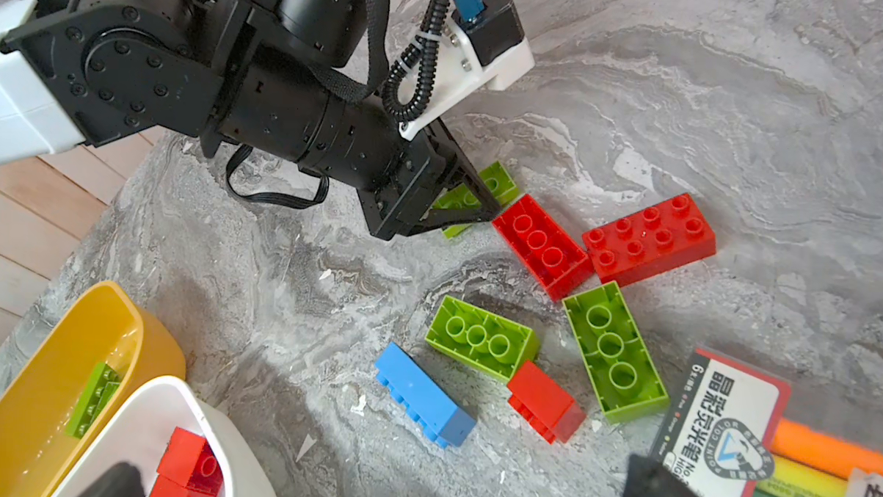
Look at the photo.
If a vertical line swept across the image from left to right, which would it hit last: the blue brick at (429, 407) or the lime green plastic brick at (620, 367)?
the lime green plastic brick
Which should a helper touch first if told to work through the objects from right to left in this photo, the lime green plastic brick at (620, 367) or the blue brick at (429, 407)?
the lime green plastic brick
